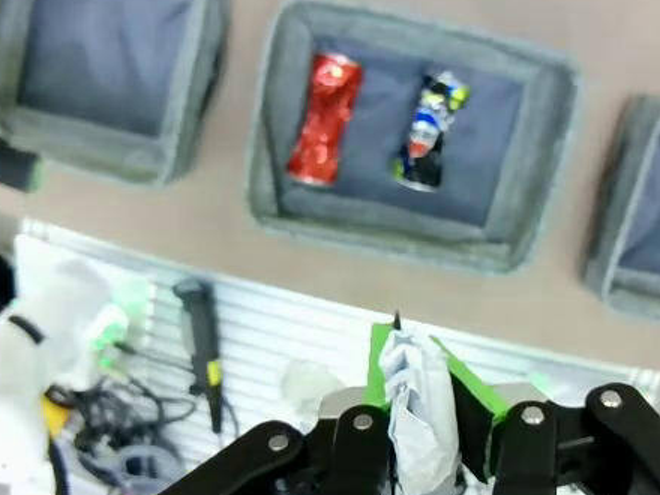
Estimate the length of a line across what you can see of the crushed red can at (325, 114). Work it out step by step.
Physical size ≈ 12.4 cm
Edge pixels: (309, 182), (341, 54)
Size in the image = √((341 − 309)² + (182 − 54)²) = 132 px
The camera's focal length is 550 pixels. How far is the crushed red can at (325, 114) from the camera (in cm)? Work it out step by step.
Depth = focal length × physical size / size in the image = 550 × 12.4 / 132 = 51.7 cm
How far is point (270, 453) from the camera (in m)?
0.098
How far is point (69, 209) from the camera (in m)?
0.586
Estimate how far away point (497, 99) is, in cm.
54.2
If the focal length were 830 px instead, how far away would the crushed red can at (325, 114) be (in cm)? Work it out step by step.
Depth = focal length × physical size / size in the image = 830 × 12.4 / 132 = 78.0 cm
